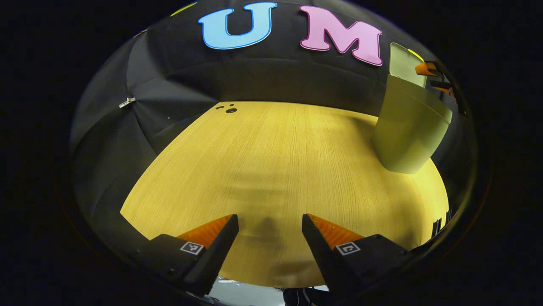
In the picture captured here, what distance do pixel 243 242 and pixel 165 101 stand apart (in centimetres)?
78.4

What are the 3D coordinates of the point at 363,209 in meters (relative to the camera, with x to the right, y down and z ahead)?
(0.184, 0.125, 0.219)

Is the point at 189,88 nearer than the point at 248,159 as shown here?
No

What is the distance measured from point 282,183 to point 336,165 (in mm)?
151

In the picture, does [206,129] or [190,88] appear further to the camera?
[190,88]

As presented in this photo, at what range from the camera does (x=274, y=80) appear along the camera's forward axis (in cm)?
52.0

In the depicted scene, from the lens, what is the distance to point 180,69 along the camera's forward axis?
413mm

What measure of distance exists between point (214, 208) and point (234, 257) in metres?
0.116

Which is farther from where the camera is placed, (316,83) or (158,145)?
(158,145)

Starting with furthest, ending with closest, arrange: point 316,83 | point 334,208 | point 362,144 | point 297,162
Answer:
1. point 316,83
2. point 362,144
3. point 297,162
4. point 334,208

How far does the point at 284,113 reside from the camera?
55.4 cm

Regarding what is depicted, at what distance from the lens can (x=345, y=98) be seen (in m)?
0.532

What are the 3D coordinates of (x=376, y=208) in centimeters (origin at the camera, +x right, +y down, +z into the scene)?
(22.3, 12.8, 21.5)

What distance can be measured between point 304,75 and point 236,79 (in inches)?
12.21

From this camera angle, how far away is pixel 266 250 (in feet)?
0.560

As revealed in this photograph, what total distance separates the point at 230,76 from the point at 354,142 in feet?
1.972

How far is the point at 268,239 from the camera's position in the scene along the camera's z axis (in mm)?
188

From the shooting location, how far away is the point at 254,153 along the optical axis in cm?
36.0

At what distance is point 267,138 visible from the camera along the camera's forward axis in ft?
1.358

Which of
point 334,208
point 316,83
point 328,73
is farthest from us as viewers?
point 316,83

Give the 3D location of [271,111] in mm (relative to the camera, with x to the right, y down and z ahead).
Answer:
(-12, -215, 565)

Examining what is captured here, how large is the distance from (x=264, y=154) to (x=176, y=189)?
249mm

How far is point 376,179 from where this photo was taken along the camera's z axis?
0.276m
